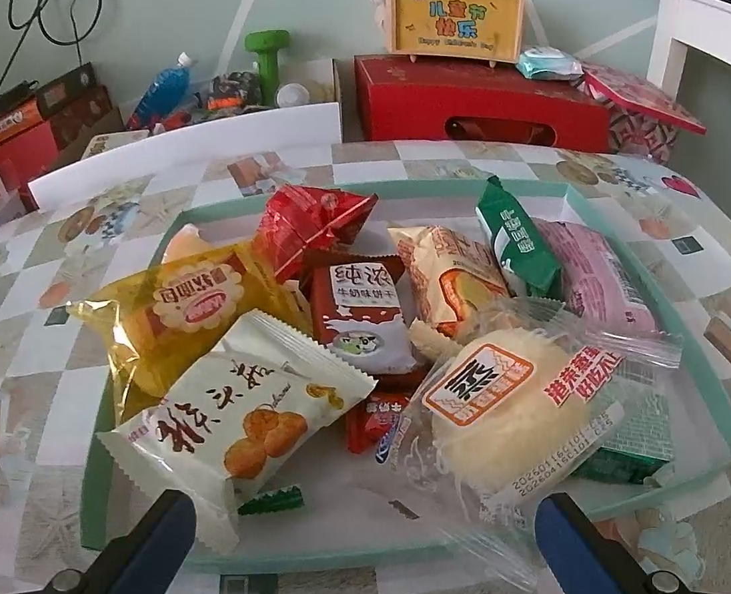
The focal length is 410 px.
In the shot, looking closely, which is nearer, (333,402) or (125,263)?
(333,402)

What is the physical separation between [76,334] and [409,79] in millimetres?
457

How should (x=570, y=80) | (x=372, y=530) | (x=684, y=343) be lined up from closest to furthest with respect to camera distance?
(x=372, y=530) → (x=684, y=343) → (x=570, y=80)

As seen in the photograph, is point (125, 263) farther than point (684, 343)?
Yes

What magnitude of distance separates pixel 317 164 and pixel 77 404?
276 mm

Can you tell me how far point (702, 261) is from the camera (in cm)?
24.6

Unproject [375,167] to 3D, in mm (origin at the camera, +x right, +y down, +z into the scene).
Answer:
(9, -115, 352)

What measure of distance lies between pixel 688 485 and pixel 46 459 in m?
0.318

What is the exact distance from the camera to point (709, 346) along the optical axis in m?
0.196

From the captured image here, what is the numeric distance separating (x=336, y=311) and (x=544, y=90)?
496mm

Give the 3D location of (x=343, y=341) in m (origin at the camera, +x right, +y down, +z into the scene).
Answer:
(-0.009, 0.018, 0.169)

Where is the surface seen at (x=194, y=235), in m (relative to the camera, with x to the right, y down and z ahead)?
(-0.100, -0.040, 0.227)

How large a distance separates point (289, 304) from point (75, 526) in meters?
0.154

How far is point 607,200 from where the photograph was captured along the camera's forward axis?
31.9cm

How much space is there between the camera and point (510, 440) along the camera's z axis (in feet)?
0.349

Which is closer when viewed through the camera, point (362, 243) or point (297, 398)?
point (297, 398)

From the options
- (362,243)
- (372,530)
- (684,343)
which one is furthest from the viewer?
(362,243)

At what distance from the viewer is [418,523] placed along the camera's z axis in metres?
0.140

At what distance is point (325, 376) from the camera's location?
0.509 ft

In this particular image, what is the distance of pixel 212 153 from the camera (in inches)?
16.42

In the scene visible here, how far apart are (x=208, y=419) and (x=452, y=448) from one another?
0.081 meters

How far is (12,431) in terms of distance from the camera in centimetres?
17.2

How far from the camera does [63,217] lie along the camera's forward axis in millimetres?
345
